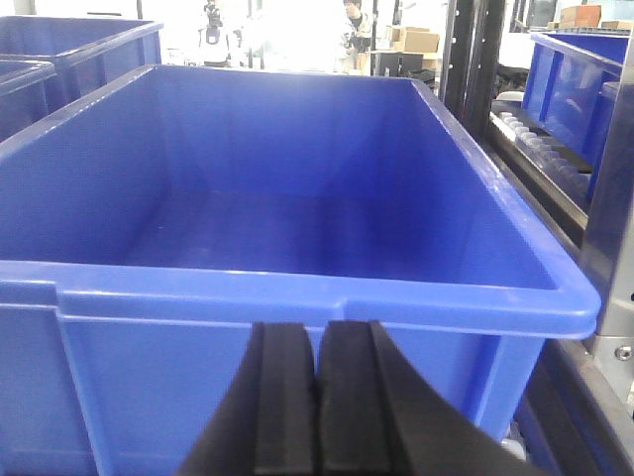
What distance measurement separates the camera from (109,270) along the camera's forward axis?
8.81 inches

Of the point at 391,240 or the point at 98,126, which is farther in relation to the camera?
the point at 391,240

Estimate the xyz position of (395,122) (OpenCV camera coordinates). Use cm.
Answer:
(10.1, -12.9, 64.0)

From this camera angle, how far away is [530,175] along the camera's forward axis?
819mm

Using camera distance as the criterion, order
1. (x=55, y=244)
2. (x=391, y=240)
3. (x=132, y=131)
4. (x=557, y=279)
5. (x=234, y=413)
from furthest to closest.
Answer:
(x=391, y=240) > (x=132, y=131) > (x=55, y=244) > (x=557, y=279) > (x=234, y=413)

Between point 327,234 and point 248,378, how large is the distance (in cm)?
49.9

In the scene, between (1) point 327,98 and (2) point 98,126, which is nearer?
(2) point 98,126

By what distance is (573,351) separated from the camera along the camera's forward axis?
0.41 metres

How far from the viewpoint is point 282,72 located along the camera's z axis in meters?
0.63

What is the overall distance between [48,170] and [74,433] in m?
0.20

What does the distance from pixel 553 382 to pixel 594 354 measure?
0.04m

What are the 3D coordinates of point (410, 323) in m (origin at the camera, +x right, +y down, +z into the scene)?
(0.041, 0.044, 0.215)

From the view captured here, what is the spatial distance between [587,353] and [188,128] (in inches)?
20.07

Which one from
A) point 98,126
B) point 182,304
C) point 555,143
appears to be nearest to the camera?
point 182,304

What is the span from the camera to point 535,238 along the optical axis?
271 mm

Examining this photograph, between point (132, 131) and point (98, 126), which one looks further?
point (132, 131)

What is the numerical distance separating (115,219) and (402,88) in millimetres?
372

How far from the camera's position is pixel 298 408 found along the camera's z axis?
82mm

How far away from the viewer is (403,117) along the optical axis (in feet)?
2.06

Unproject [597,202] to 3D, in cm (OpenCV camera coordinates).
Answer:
(22.9, -1.6, 40.9)

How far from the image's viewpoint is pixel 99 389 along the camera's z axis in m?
0.25

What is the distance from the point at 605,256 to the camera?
0.40 metres

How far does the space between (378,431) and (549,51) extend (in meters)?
1.08
